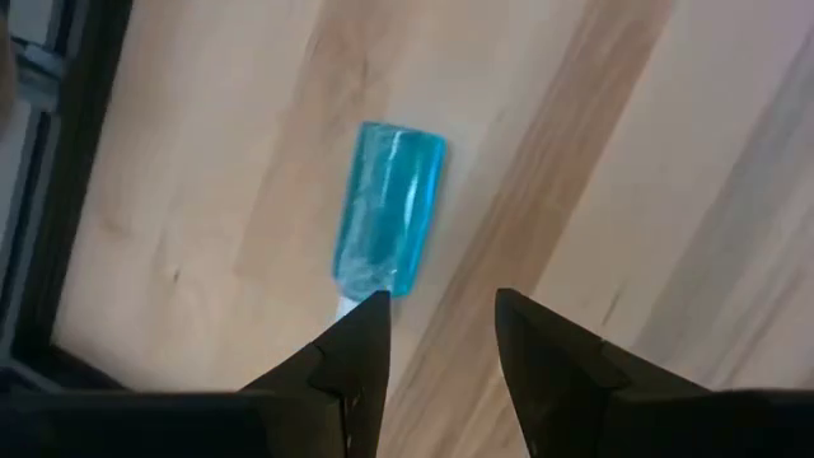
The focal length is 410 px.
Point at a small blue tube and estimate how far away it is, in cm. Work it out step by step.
Position in the image: (387, 209)
Opposite edges: (343, 207), (430, 225)
Apparent span = sqrt((430 - 343)^2 + (225 - 207)^2) = 89 px
True span: about 3.6 cm
Depth = focal length * true span / apparent span = 410 * 3.6 / 89 = 16.6 cm
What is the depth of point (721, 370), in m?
0.155
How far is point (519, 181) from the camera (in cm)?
16.4
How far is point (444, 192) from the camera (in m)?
0.172
